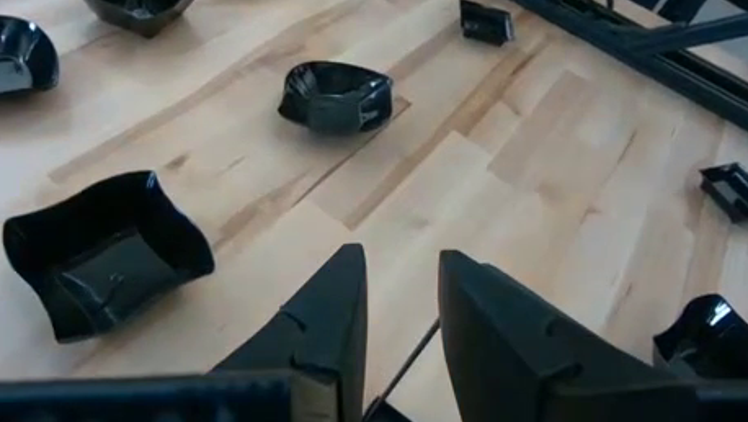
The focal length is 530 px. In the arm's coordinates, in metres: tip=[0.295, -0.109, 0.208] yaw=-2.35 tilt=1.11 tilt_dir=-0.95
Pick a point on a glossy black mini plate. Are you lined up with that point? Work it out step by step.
Glossy black mini plate: pixel (103, 249)
Where the gripper would land, going straight down: below the picture
Error right in the picture ≈ -0.103 m
Error up in the picture ≈ 0.123 m
Picture right, in the arm's axes = (cos(yaw), sin(yaw)) = (cos(-2.35), sin(-2.35)) = (-0.703, -0.711)
Picture up, in the arm's axes = (-sin(yaw), cos(yaw)) = (0.711, -0.703)
Move = error right · picture right + error up · picture up = -0.103 · (-0.703, -0.711) + 0.123 · (0.711, -0.703) = (0.160, -0.013) m
New position = tip + move = (0.295, -0.109) + (0.160, -0.013) = (0.455, -0.122) m
Distance to move = √(0.160² + (-0.013)²) = 0.161 m
Lined up (within 0.02 m)? 0.161 ≥ 0.02, so no
